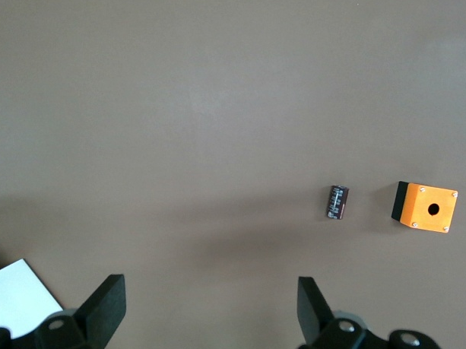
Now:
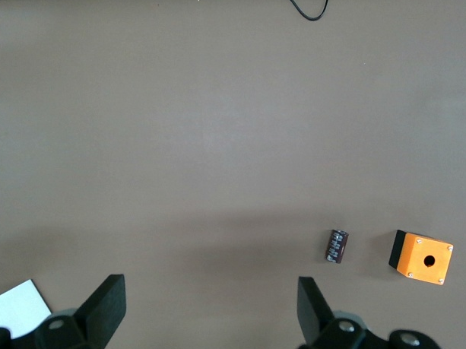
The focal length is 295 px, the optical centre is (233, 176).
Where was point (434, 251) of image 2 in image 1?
[438, 199]
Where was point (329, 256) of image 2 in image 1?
[330, 213]
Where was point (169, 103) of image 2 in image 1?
[150, 62]
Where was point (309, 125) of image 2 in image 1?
[302, 75]
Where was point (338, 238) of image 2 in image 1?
[338, 193]
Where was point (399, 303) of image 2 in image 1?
[404, 256]
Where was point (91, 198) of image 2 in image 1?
[77, 170]
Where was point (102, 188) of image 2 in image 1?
[87, 159]
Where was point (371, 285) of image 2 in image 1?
[374, 239]
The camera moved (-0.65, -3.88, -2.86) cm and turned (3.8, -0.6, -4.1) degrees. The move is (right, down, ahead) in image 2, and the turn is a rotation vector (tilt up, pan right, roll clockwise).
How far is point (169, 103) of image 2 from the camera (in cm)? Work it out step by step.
In image 1: (150, 62)
Lens distortion: small
Without the rotation = (150, 62) rotated by (-3.8, 0.6, 4.1) degrees = (163, 79)
Shift in y = 79 - 103 = -24 px
Pixels from centre = 79 - 176 = -97 px
Depth = (focal length * move down - pixels from centre * move ahead) / shift = (295 * (-3.88) - (-97) * (-2.86)) / (-24) = (-1144.6 - 277.42) / (-24) = -1422.02 / (-24) = 59.3 cm
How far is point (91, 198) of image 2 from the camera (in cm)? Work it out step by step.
In image 1: (77, 170)
Lens distortion: small
Without the rotation = (77, 170) rotated by (-3.8, 0.6, 4.1) degrees = (81, 179)
Shift in y = 179 - 198 = -19 px
Pixels from centre = 179 - 176 = 3 px
Depth = (focal length * move down - pixels from centre * move ahead) / shift = (295 * (-3.88) - 3 * (-2.86)) / (-19) = (-1144.6 - (-8.58)) / (-19) = -1136.02 / (-19) = 59.8 cm
